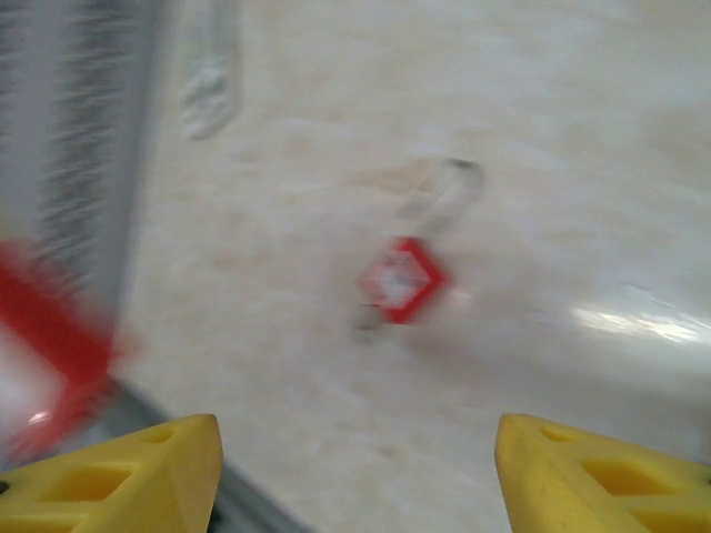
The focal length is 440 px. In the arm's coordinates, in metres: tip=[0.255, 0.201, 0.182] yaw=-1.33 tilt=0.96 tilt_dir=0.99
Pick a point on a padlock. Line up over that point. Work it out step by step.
Padlock: pixel (406, 277)
Where the gripper would land: (599, 389)
Error right in the picture ≈ -0.098 m
Error up in the picture ≈ 0.065 m
Picture right, in the arm's axes = (cos(yaw), sin(yaw)) = (cos(-1.33), sin(-1.33)) = (0.238, -0.971)
Picture up, in the arm's axes = (-sin(yaw), cos(yaw)) = (0.971, 0.238)
Move = error right · picture right + error up · picture up = -0.098 · (0.238, -0.971) + 0.065 · (0.971, 0.238) = (0.040, 0.111) m
New position = tip + move = (0.255, 0.201) + (0.040, 0.111) = (0.295, 0.312) m
Length of the move = √(0.040² + 0.111²) = 0.118 m
Lined up before the move (within 0.02 m)? 0.118 ≥ 0.02, so no
